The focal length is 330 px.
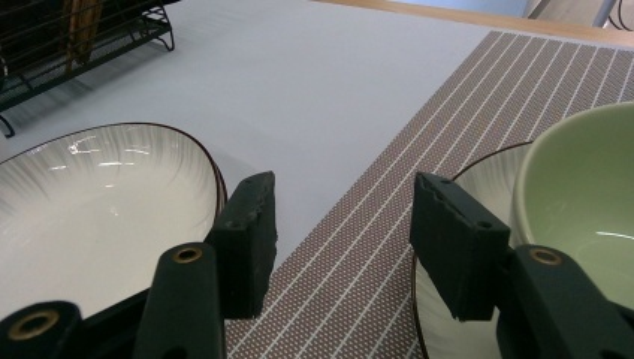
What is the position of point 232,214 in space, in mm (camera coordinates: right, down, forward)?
(-20, 9, 79)

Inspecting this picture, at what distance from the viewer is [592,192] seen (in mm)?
137

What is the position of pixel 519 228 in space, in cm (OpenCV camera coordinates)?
(5.7, 1.4, 9.0)

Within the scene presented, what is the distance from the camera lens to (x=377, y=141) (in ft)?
0.772

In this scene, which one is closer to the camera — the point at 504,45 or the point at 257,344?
the point at 257,344

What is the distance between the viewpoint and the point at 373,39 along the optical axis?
0.343 meters

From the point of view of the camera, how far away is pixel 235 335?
6.12 inches

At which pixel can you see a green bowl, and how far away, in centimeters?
(583, 186), 13.5 centimeters

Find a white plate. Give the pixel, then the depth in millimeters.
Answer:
(90, 202), 212 millimeters

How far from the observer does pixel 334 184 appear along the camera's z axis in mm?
213

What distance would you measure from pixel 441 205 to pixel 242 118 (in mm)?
222

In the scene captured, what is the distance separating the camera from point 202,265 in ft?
0.212

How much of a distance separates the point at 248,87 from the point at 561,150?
0.842 feet

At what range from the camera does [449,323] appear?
0.125 meters

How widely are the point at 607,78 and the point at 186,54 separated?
406mm

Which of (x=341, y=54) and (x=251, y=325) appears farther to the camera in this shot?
(x=341, y=54)

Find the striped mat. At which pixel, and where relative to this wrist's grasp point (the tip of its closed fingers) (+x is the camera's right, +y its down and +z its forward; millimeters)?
(389, 217), offset (34, 14, 77)

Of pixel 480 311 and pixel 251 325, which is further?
pixel 251 325

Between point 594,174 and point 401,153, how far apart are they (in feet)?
0.354

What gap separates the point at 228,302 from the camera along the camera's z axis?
0.077 m
